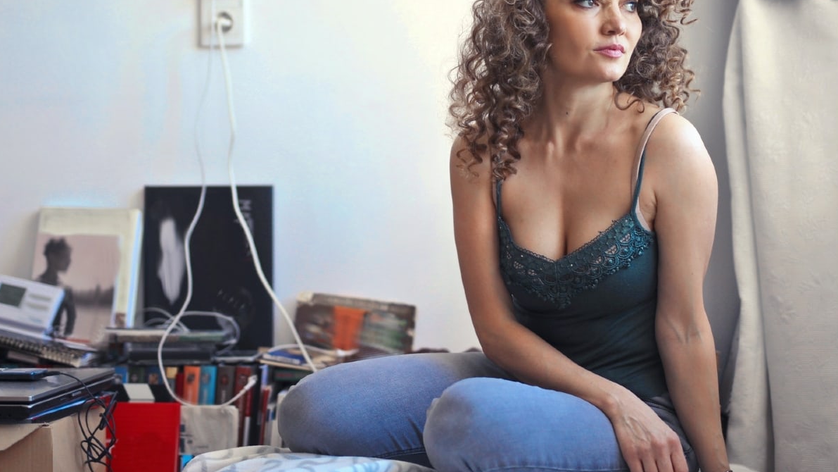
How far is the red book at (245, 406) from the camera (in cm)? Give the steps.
Edge pixels: (245, 365), (242, 446)
Actual size ≈ 17.3 cm
Apparent size = √((245 − 242)² + (446 − 365)²) = 81 px
Focal length ≈ 860 px
Depth = focal length × actual size / apparent size = 860 × 17.3 / 81 = 183.7 cm
